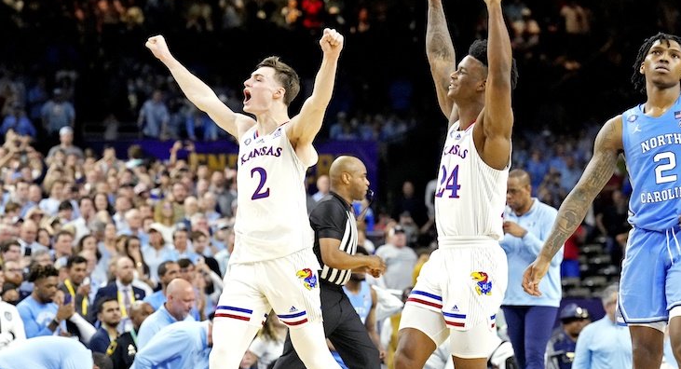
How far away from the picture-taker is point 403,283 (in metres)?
16.0

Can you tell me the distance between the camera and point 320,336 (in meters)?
7.01

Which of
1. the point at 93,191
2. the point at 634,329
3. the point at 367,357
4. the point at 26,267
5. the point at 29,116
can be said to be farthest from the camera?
the point at 29,116

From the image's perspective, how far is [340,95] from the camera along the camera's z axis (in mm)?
24468

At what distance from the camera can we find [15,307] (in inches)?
433

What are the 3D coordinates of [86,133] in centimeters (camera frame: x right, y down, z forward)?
(-502, -100, 2327)

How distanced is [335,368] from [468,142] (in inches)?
60.9

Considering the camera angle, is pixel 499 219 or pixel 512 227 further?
pixel 512 227

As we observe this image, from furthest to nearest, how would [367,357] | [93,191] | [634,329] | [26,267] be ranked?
[93,191]
[26,267]
[367,357]
[634,329]

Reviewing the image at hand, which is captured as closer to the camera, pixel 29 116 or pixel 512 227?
pixel 512 227

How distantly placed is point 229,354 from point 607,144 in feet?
8.38

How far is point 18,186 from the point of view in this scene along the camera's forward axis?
16474mm

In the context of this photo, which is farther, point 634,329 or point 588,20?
point 588,20

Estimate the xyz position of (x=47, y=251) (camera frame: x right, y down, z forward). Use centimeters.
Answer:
(-341, 78, 1376)

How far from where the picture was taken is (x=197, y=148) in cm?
2094

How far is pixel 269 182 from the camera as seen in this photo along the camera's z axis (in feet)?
23.0

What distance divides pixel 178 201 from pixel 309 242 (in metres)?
9.60

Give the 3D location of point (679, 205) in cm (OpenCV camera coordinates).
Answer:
(191, 12, 658)

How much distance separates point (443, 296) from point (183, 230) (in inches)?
326

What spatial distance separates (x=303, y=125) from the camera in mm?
6984

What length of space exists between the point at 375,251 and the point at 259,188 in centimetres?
1006

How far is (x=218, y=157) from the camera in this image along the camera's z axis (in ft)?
68.7

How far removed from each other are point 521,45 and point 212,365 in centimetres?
1987
